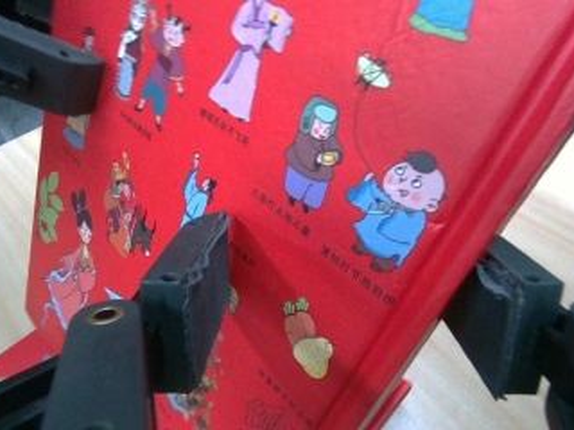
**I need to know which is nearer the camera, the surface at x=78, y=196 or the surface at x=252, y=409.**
the surface at x=252, y=409

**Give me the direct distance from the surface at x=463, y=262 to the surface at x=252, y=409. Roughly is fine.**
~3 inches

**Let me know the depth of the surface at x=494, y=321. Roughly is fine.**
3 inches from the camera.

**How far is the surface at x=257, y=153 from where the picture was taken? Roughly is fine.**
Around 3 inches.

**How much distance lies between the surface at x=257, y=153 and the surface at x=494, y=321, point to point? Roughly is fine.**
Best guess: 2 inches.

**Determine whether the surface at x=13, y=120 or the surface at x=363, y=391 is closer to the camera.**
The surface at x=363, y=391 is closest.

